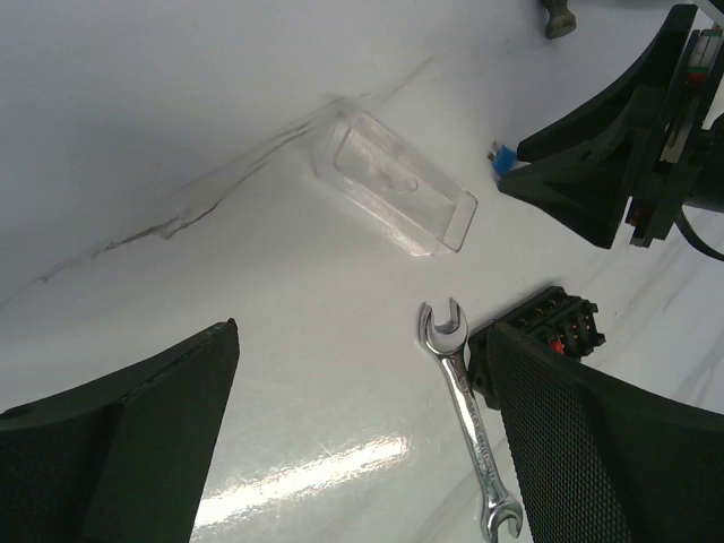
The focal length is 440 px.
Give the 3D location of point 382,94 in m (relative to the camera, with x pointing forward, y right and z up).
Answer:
(0.259, 0.012, 0.105)

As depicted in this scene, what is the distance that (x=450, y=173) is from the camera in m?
0.283

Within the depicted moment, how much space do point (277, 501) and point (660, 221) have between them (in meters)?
0.244

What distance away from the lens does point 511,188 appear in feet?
0.953

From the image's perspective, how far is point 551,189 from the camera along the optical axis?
10.63 inches

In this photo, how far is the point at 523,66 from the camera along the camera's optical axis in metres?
0.319

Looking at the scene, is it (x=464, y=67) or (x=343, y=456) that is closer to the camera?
(x=343, y=456)

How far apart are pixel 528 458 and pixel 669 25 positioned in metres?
0.210

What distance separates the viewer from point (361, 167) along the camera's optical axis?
25.1cm

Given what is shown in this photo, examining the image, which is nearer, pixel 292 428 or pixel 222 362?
pixel 222 362

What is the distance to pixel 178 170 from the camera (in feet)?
0.669

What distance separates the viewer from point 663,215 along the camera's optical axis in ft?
0.733

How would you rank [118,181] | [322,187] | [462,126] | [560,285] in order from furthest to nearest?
[560,285] > [462,126] > [322,187] > [118,181]

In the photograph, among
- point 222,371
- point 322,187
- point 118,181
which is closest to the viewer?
point 222,371

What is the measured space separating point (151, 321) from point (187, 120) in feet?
0.310

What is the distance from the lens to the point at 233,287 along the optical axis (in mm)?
216

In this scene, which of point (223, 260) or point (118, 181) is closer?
point (118, 181)

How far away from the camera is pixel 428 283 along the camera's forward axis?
0.273 meters

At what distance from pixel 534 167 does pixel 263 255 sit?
170mm

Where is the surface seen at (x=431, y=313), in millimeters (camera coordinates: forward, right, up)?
(273, 43, -25)

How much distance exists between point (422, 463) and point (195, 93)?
240 mm

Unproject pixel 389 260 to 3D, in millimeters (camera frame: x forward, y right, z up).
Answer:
(260, 16, 7)

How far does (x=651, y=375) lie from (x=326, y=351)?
0.325 metres
